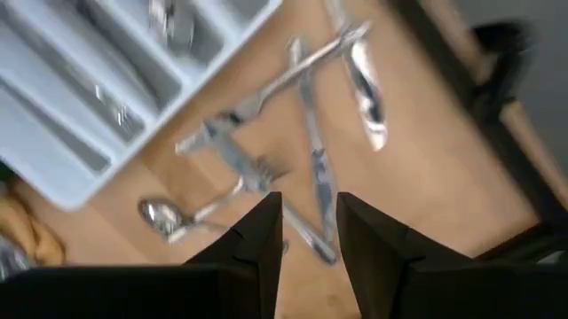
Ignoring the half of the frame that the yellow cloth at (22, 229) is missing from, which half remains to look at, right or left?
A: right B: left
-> B: left
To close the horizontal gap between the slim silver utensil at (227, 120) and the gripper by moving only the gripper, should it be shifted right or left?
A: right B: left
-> B: left
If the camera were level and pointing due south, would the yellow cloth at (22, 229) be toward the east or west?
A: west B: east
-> B: east
